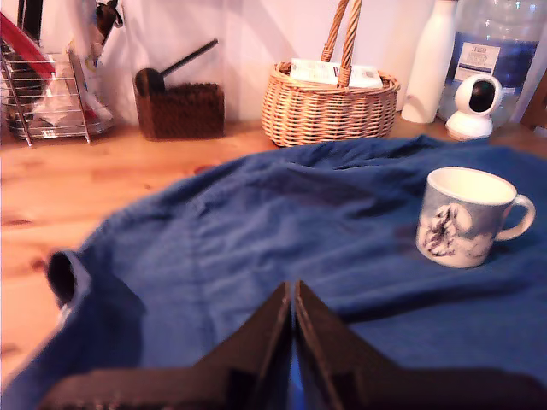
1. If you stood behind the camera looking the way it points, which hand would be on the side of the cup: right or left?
Right
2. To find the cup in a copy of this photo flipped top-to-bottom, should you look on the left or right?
Right
